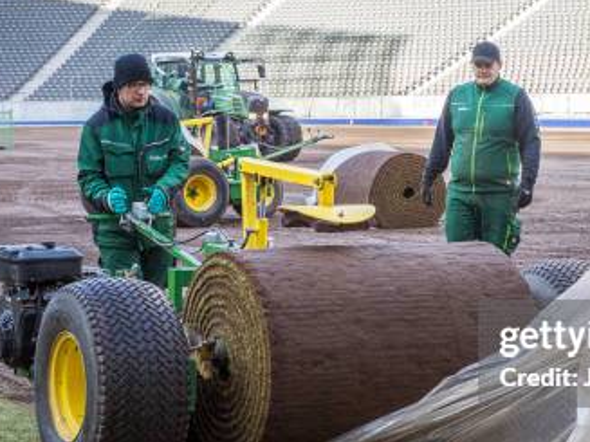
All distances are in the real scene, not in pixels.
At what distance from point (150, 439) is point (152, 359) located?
1.03 ft

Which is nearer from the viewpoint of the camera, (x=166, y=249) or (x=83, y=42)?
(x=166, y=249)

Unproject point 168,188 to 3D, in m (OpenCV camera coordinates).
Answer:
(-0.61, -0.16, 7.96)

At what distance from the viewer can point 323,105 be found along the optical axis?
52.8 metres

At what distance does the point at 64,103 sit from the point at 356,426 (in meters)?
51.4

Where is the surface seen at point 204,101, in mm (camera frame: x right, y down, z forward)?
(-1455, -1925, 26523)

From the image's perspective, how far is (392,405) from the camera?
21.7 ft

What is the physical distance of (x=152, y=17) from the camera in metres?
60.6

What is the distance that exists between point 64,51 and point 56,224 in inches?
1647

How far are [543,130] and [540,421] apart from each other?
1540 inches

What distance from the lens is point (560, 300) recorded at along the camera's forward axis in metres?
6.21

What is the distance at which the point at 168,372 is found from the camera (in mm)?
6312

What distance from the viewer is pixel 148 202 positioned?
7.86m

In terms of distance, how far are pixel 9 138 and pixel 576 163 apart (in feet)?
58.2

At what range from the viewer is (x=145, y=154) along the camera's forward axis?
26.4 ft

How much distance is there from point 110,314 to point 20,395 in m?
2.59

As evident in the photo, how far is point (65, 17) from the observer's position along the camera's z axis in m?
62.2

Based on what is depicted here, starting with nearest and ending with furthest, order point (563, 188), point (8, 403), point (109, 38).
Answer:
point (8, 403), point (563, 188), point (109, 38)

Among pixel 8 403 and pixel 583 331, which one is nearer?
pixel 583 331

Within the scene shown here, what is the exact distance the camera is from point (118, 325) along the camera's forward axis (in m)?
6.40

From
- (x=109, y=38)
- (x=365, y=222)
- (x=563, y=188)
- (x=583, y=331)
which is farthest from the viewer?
(x=109, y=38)

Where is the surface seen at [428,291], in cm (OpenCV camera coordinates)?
(56, 29, 678)

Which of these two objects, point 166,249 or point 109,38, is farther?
point 109,38
